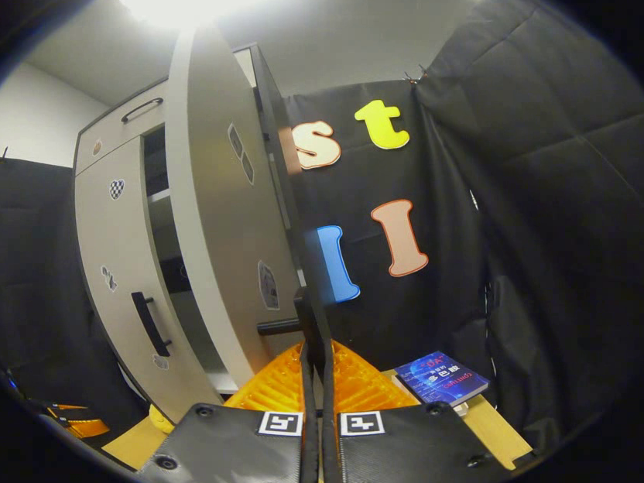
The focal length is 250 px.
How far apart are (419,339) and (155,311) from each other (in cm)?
92.8

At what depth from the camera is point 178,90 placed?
0.093m

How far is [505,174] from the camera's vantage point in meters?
0.586

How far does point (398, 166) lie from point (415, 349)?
33.55 inches

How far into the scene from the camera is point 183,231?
0.321ft

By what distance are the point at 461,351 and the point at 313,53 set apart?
71.88 inches

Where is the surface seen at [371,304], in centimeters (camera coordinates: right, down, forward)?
(18.4, 26.3, 87.3)

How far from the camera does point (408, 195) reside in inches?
35.83

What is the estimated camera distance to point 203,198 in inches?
4.18

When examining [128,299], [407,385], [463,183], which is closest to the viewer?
[128,299]

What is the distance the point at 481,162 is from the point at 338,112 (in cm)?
63.1

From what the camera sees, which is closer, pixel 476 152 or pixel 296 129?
pixel 476 152

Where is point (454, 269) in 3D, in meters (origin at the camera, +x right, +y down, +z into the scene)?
(0.521, 0.127, 0.869)

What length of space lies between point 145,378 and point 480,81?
4.504ft

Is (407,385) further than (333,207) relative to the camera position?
No

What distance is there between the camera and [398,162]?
918 mm

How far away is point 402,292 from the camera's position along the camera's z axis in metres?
0.887

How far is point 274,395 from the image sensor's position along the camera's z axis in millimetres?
80

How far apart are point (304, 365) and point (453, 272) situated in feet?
3.060

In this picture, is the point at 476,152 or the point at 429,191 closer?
the point at 476,152

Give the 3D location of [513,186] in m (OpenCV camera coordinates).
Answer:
(0.582, -0.187, 0.567)

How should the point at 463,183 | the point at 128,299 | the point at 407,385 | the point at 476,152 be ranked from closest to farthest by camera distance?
the point at 128,299 < the point at 407,385 < the point at 476,152 < the point at 463,183

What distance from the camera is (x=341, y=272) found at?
82.9 cm
